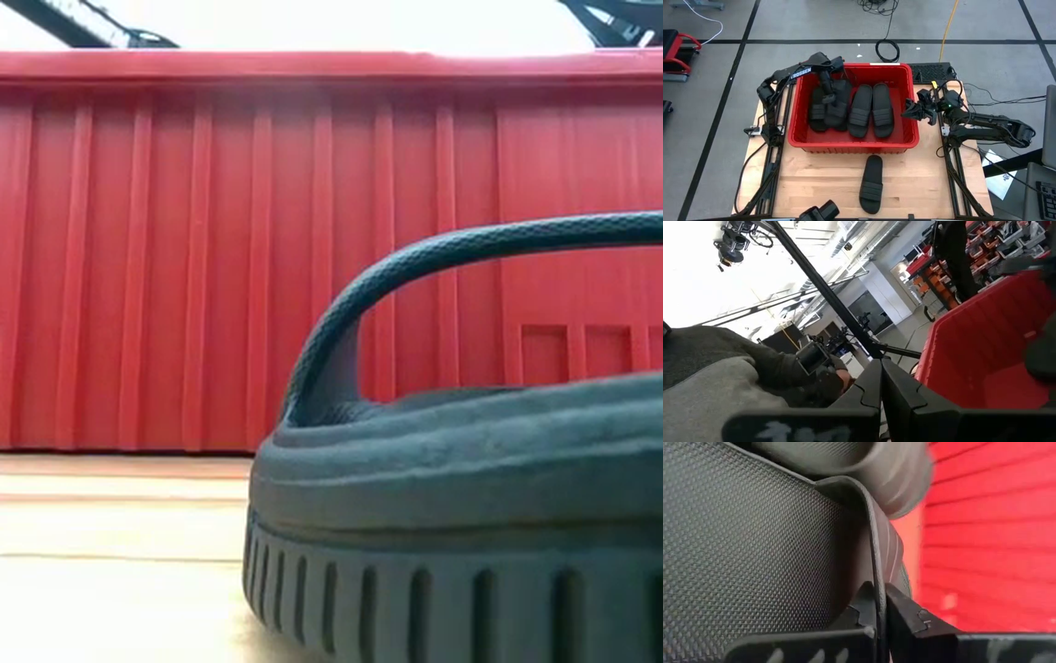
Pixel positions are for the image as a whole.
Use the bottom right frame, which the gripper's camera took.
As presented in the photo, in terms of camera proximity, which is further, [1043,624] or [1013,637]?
[1043,624]

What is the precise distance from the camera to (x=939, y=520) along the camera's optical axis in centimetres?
29.4

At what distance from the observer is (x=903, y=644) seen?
0.223 ft

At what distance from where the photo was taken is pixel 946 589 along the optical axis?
0.937 feet

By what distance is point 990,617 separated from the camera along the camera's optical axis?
23.8 centimetres

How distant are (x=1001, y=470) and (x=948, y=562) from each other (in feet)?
0.419

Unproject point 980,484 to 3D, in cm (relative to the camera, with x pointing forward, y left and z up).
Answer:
(24.5, -14.9, 8.7)

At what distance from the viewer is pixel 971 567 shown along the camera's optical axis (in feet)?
0.841

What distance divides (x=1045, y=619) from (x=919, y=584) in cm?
15.6

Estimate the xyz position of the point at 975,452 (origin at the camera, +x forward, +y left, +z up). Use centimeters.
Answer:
(24.9, -14.5, 13.0)

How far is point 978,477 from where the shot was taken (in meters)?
0.247

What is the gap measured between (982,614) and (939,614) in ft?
0.205

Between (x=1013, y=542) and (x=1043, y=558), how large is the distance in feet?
0.102

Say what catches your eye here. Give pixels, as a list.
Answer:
- sandal (748, 547)

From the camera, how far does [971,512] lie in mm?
255

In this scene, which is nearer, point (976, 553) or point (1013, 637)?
point (1013, 637)

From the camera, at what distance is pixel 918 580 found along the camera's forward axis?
1.065ft

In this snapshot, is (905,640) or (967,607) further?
(967,607)
